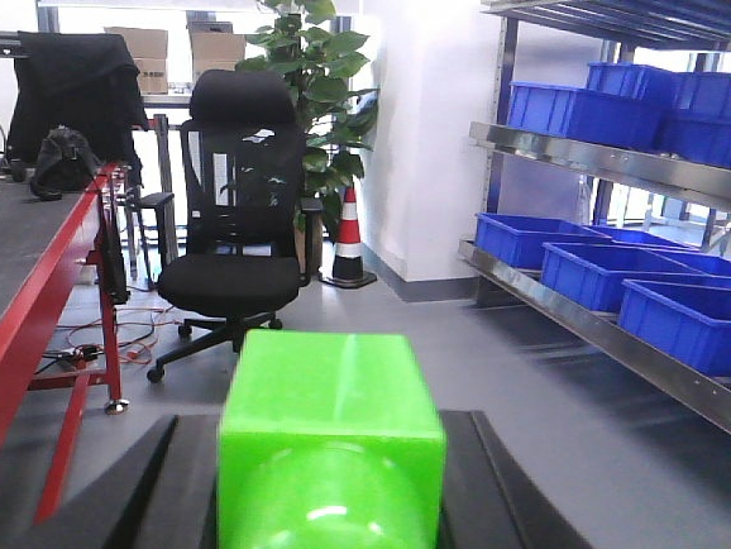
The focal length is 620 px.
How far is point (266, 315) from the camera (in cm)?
257.1
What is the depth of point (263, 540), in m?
0.074
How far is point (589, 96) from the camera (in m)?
2.061
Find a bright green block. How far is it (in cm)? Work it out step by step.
Location: (329, 418)
Endpoints: (218, 467), (444, 469)
Apparent span = √((444 - 218)² + (469 - 467)²) = 226 px
Real span ≈ 3.1 cm
Distance = focal length · real span / apparent span = 620 · 3.1 / 226 = 8.5 cm
